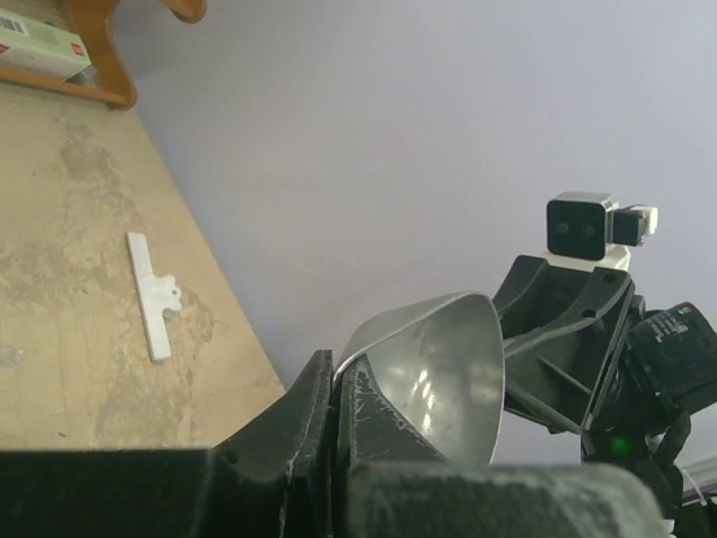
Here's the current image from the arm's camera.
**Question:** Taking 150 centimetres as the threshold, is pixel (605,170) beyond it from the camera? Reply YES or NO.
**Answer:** NO.

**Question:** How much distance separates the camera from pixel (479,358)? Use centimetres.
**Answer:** 21.0 centimetres.

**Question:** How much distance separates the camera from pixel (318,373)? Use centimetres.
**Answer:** 12.0 centimetres.

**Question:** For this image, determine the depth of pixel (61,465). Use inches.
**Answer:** 1.3 inches.

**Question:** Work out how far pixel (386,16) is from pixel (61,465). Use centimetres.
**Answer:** 69.5 centimetres.

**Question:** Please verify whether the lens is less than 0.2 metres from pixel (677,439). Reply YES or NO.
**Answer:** NO.

